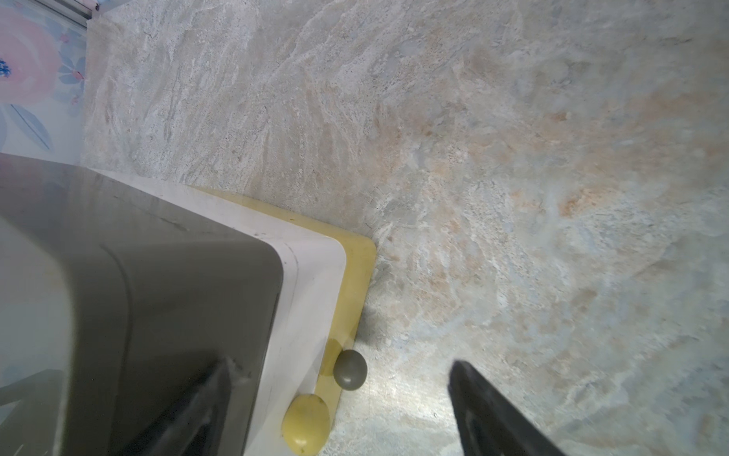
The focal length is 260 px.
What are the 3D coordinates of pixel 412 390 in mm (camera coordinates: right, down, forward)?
(42, 137, 243)

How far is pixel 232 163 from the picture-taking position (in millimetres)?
322

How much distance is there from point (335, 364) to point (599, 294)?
7.91 inches

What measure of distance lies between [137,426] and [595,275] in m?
0.264

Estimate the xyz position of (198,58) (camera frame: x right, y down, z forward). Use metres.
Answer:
(-0.230, -0.218, 0.348)

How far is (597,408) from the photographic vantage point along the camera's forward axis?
0.661 ft

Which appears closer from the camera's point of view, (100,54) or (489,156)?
(489,156)

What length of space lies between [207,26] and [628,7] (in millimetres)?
442

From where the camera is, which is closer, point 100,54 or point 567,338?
point 567,338

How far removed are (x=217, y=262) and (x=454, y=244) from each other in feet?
0.645

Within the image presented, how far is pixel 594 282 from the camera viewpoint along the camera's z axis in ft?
0.666

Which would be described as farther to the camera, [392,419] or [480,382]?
[392,419]

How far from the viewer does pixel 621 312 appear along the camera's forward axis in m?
0.198

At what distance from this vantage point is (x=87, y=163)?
0.438 m

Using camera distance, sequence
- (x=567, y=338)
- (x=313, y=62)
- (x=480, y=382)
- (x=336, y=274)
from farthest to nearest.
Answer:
(x=313, y=62) > (x=567, y=338) > (x=336, y=274) > (x=480, y=382)

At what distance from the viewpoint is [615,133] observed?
202mm

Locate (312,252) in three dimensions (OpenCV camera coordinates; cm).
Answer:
(-2.8, 1.2, 13.9)

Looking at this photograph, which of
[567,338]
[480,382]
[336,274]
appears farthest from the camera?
[567,338]

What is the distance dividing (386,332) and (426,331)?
0.118 feet

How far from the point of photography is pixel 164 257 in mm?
68

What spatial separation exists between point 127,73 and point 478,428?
60.8 centimetres

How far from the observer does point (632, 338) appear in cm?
19.6

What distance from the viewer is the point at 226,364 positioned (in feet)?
0.292
